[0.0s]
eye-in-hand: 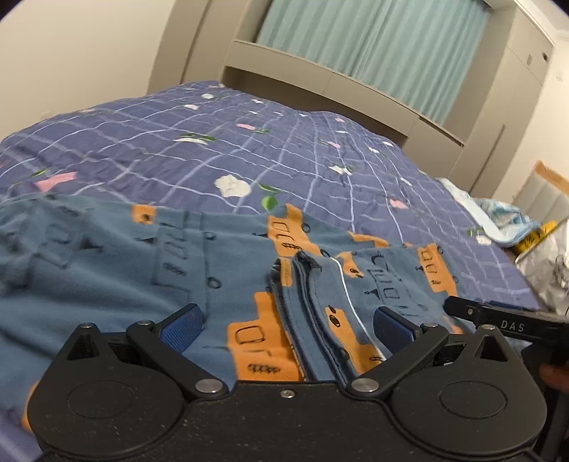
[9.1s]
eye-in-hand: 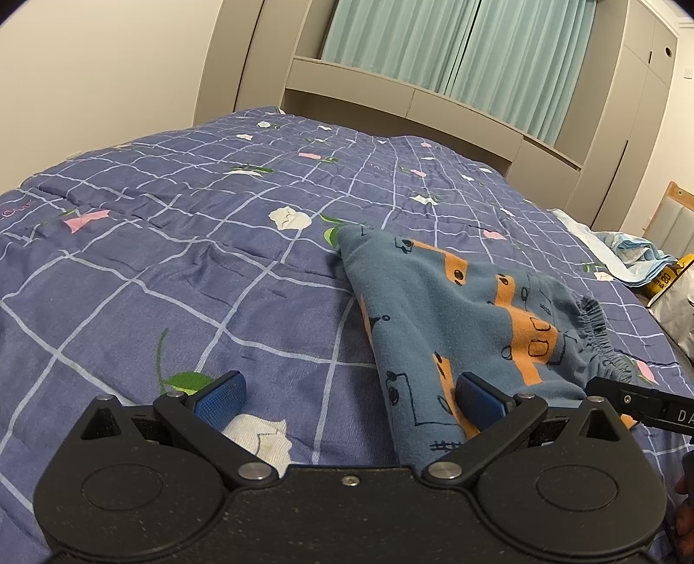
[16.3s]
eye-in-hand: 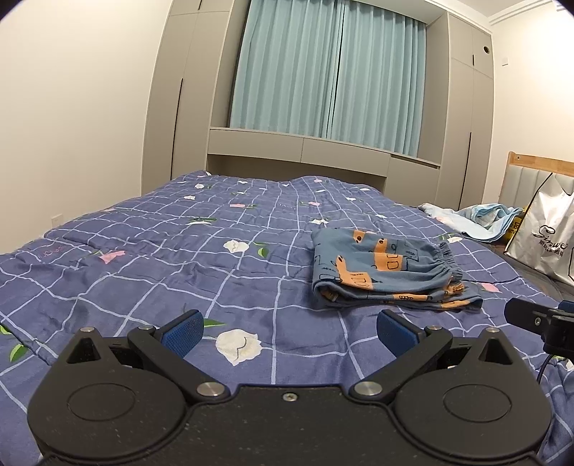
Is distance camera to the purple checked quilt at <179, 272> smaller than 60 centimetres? Yes.
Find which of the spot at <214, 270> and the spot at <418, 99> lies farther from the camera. The spot at <418, 99>.
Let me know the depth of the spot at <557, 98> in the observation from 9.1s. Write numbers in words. One hundred sixty-seven centimetres.
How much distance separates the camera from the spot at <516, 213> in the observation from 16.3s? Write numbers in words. Eighty-nine centimetres.
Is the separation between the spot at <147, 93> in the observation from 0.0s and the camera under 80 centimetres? No.
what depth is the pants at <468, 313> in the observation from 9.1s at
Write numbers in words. Seventeen centimetres.
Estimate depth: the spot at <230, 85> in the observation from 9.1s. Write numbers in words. One hundred forty-eight centimetres.
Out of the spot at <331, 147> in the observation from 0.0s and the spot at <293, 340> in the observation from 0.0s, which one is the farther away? The spot at <331, 147> in the observation from 0.0s.
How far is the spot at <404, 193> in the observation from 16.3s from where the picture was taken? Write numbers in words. One hundred ninety-eight centimetres.
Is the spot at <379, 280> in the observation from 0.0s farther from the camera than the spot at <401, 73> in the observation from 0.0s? No.
